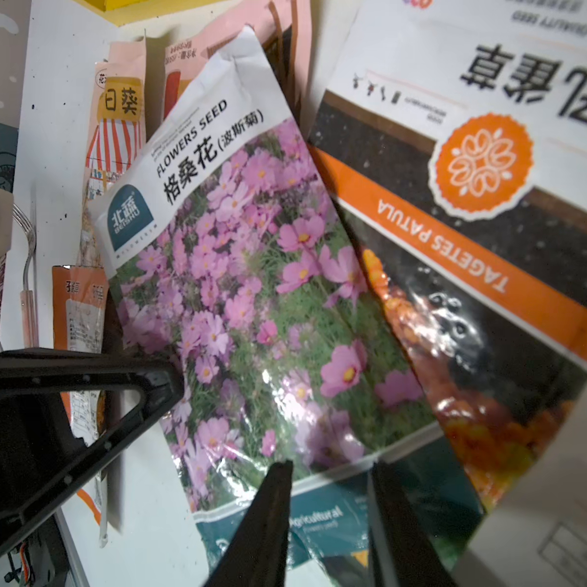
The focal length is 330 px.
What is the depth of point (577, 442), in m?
0.07
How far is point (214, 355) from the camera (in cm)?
12.5
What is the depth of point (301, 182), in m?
0.11
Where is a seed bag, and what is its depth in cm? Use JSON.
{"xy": [239, 288], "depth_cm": 11.8}
